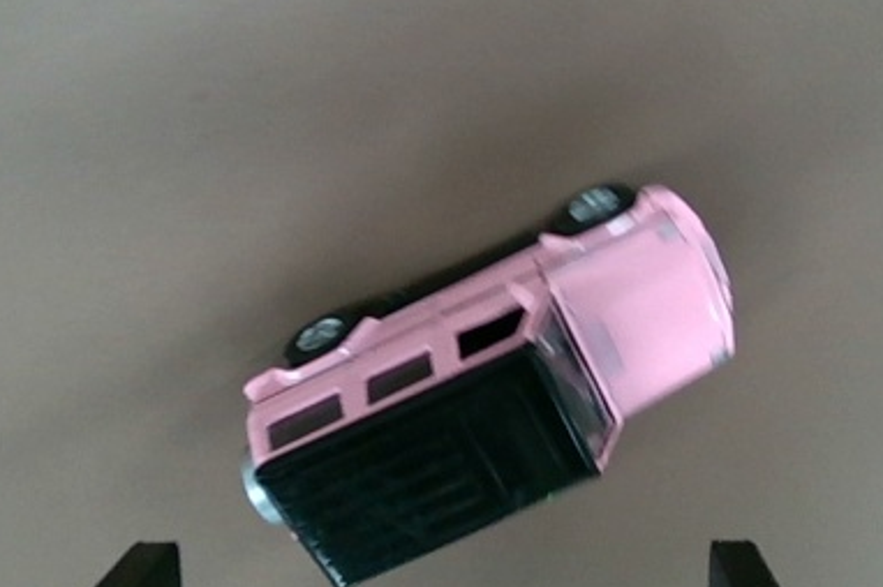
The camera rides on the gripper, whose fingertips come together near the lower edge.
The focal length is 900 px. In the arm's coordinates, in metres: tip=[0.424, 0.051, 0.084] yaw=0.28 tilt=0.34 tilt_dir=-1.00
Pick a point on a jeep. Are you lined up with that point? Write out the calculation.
Jeep: pixel (486, 384)
Going straight down, the gripper lands at: (438, 419)
Offset right in the image: about 0.010 m
Offset up in the image: about 0.007 m
Image right, in the arm's axes = (cos(yaw), sin(yaw)) = (cos(0.28), sin(0.28)) = (0.961, 0.276)
Image up, in the arm's axes = (-sin(yaw), cos(yaw)) = (-0.276, 0.961)
Move = offset right * image right + offset up * image up = 0.010 * (0.961, 0.276) + 0.007 * (-0.276, 0.961) = (0.008, 0.009) m
New position = tip + move = (0.424, 0.051) + (0.008, 0.009) = (0.432, 0.060) m
Length of the move = sqrt(0.008^2 + 0.009^2) = 0.012 m
Lined up (within 0.02 m)? 0.012 < 0.02, so yes
